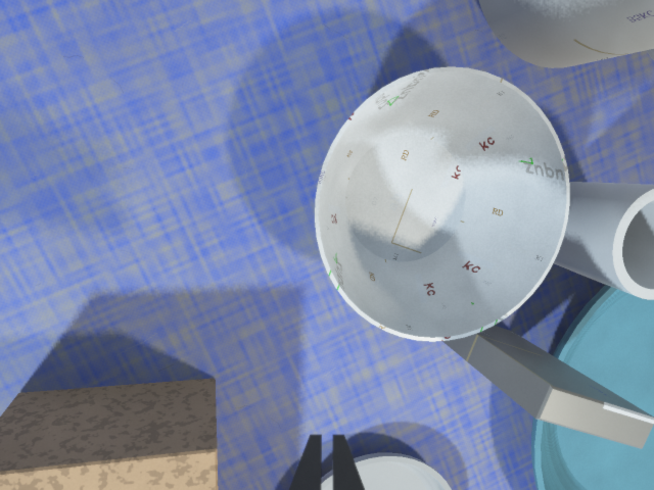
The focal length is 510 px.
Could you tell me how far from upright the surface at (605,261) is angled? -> 2°.
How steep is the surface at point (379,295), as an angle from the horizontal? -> 63°.
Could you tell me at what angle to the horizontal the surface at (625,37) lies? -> 90°.
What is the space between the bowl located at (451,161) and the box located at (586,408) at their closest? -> 0.4 centimeters.
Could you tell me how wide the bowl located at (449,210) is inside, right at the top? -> 10.6 centimeters.
